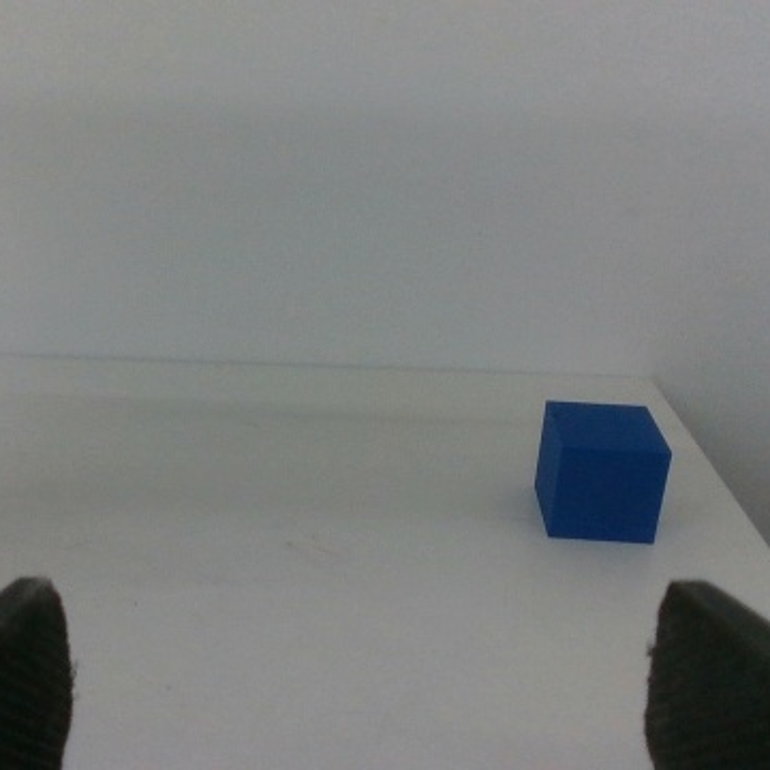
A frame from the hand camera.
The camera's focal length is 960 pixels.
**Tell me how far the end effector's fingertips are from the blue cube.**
I estimate 37.1 cm.

